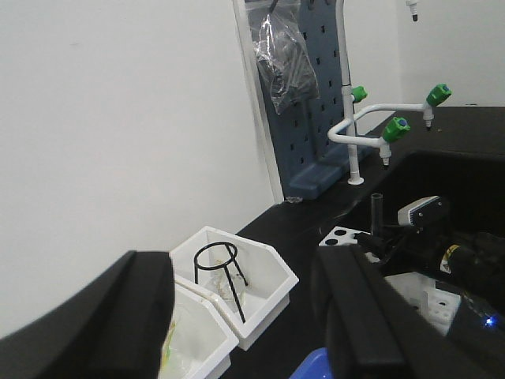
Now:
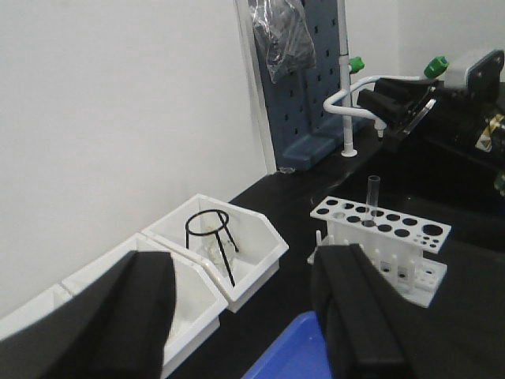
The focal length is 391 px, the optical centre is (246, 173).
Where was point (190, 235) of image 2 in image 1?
[199, 269]
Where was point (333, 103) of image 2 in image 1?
[337, 132]
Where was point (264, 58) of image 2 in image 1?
[268, 90]
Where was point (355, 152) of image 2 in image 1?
[362, 180]
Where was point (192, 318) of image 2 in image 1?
[203, 357]
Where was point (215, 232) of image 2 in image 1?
[224, 266]
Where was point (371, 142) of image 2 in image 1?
[377, 170]
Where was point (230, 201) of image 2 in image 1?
[237, 233]
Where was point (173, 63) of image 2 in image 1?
[179, 99]
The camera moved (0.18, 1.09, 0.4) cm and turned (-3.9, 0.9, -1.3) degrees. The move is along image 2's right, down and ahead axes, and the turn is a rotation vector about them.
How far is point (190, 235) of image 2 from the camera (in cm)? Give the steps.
Match in image 1: (199, 269)
Lens distortion: small
Corrected for the turn = (199, 269) rotated by (3.9, -0.9, 1.3) degrees = (192, 240)
Parallax in y = 240 - 235 = 5 px, too small to triangulate
Depth by eye ≈ 71.1 cm
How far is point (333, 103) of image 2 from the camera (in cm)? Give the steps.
Match in image 1: (337, 132)
Lens distortion: small
Corrected for the turn = (337, 132) rotated by (3.9, -0.9, 1.3) degrees = (333, 107)
Parallax in y = 107 - 103 = 4 px, too small to triangulate
Depth by eye ≈ 97.5 cm
